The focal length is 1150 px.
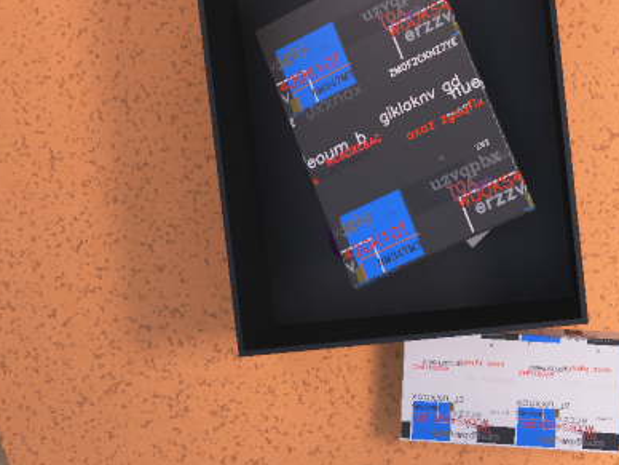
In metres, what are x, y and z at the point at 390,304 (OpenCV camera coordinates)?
(0.068, 0.060, 0.968)

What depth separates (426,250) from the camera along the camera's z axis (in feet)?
2.79

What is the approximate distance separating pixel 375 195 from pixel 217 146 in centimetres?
12.3

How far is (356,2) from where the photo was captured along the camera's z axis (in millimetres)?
882

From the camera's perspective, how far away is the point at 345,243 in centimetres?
87.5

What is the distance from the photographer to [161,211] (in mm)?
998

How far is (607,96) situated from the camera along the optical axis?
3.040 feet

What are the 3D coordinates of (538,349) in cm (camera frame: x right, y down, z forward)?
(18.3, 9.3, 91.4)

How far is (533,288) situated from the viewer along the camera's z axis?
37.25 inches

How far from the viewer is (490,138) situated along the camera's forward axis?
0.83 m

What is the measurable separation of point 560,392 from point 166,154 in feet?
1.26

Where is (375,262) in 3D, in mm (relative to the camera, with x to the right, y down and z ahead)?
(50, 23, 865)

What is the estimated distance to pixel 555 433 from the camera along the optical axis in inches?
36.11

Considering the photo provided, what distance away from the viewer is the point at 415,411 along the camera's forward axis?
935 millimetres
